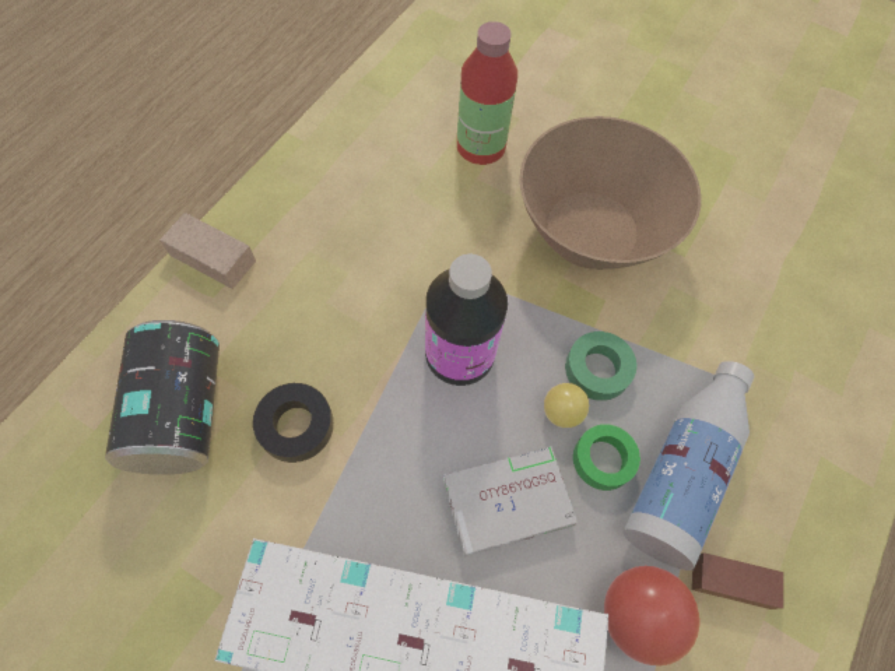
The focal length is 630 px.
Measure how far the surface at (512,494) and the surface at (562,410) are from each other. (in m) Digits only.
0.080
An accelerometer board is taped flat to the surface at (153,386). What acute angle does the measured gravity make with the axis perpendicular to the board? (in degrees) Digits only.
6
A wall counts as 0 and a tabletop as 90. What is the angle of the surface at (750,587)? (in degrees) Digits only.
90
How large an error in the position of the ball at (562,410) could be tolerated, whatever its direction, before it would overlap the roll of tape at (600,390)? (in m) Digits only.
0.006
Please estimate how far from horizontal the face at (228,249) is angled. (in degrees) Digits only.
0
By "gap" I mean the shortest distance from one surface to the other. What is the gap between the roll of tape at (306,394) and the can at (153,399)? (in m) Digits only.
0.032
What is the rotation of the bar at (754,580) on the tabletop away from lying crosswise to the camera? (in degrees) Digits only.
13
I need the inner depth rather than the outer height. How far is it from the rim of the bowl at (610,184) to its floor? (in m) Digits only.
0.069
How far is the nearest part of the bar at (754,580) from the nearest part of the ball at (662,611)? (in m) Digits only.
0.019
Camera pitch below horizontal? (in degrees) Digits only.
65
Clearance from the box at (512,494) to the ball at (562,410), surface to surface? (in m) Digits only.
0.020
